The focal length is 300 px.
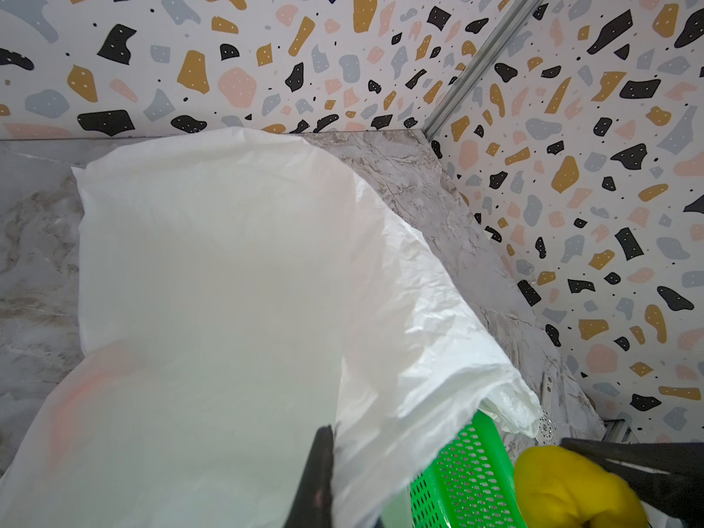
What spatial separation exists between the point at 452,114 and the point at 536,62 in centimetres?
17.9

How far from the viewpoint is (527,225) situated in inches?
26.44

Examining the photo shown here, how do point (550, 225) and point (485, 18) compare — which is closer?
point (485, 18)

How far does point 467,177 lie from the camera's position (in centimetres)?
74.1

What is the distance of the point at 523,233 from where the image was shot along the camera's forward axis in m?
0.68

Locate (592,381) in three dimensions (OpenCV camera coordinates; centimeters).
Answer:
(51.4, 23.7, 65.2)

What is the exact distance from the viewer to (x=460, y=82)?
2.209 feet

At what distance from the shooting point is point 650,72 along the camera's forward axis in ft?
1.63

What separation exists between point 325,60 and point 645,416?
2.808 feet

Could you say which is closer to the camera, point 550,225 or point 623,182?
point 623,182

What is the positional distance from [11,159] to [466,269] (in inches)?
26.03

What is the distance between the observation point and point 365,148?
0.60m

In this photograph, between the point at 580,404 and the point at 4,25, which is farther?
the point at 580,404

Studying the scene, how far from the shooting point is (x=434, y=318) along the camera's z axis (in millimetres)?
106

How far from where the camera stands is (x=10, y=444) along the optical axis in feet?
0.72

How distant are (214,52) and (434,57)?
40.2 cm

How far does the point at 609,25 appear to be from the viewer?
1.692ft

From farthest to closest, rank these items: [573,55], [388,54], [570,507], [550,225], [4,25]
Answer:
[550,225] > [573,55] > [388,54] > [4,25] > [570,507]

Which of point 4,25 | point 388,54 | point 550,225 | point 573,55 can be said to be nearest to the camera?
point 4,25

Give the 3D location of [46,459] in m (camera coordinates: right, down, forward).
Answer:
(-0.230, 0.137, 0.205)

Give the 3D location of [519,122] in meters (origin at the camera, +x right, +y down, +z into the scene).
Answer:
(0.343, -0.271, 0.637)

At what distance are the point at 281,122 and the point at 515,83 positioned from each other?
1.569 feet

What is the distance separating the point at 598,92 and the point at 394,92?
0.35m
